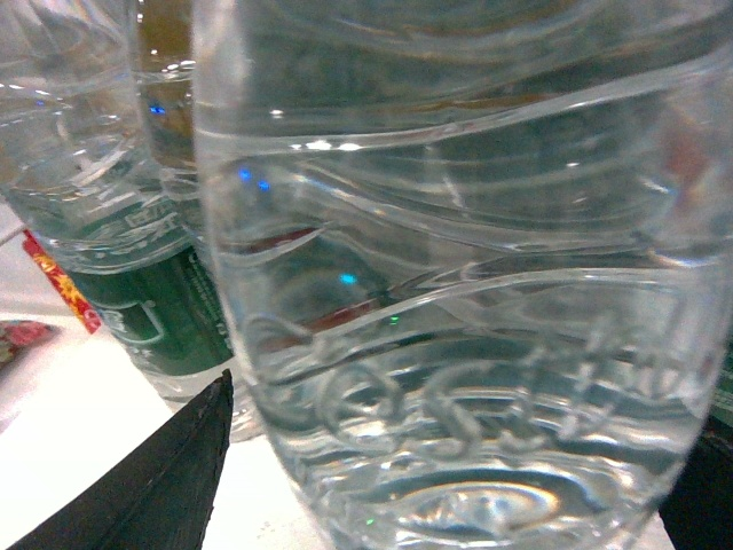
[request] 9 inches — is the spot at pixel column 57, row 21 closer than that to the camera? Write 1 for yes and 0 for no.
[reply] 1
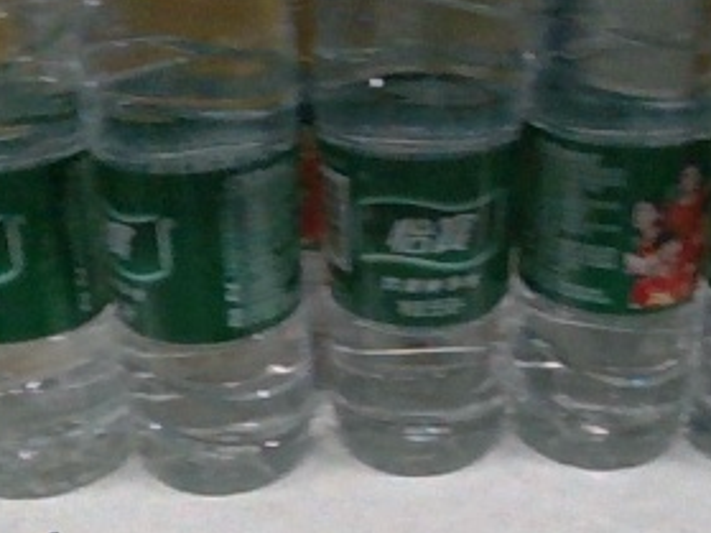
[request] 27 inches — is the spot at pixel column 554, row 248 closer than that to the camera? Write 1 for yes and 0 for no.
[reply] 1
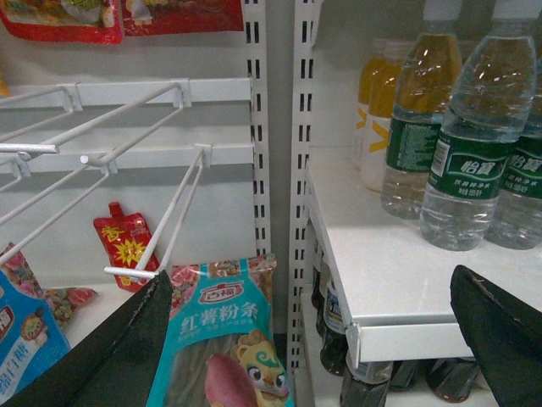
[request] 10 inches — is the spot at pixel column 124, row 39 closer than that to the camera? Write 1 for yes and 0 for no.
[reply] 0
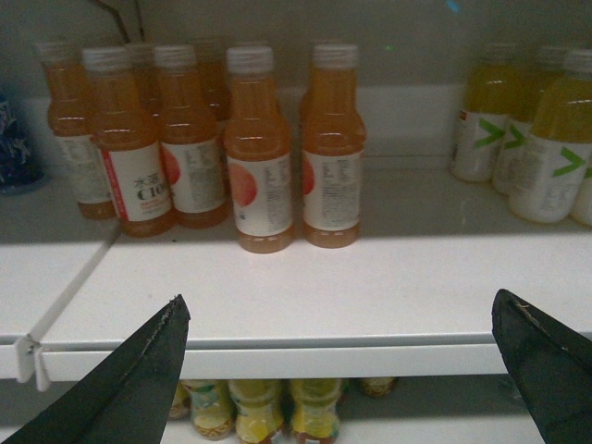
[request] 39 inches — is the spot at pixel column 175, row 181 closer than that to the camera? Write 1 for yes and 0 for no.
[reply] 1
